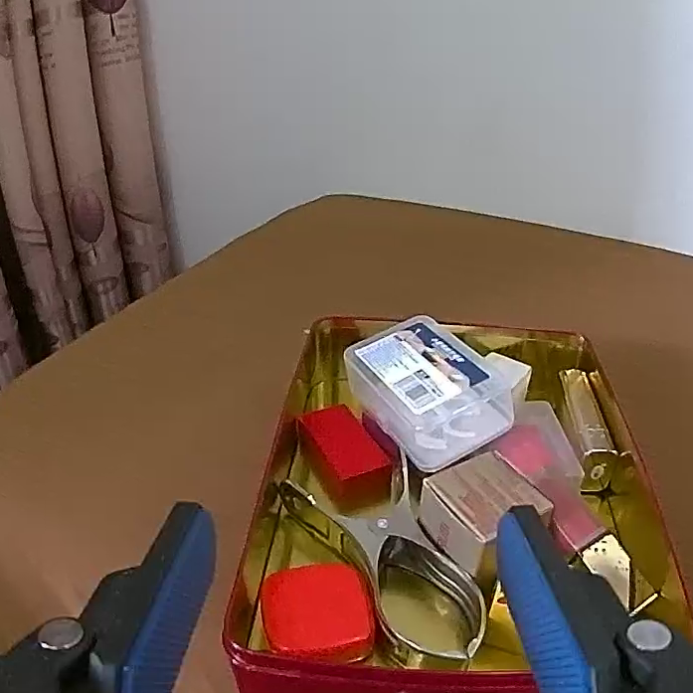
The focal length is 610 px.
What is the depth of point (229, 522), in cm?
32.5
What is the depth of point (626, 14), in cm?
55.2
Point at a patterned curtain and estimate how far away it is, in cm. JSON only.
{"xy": [17, 62], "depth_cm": 70.8}
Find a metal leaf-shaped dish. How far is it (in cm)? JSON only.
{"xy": [430, 599], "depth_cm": 26.5}
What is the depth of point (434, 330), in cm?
37.5
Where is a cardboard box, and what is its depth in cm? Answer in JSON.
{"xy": [469, 504], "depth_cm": 26.9}
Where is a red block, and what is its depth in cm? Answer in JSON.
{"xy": [347, 449], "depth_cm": 34.6}
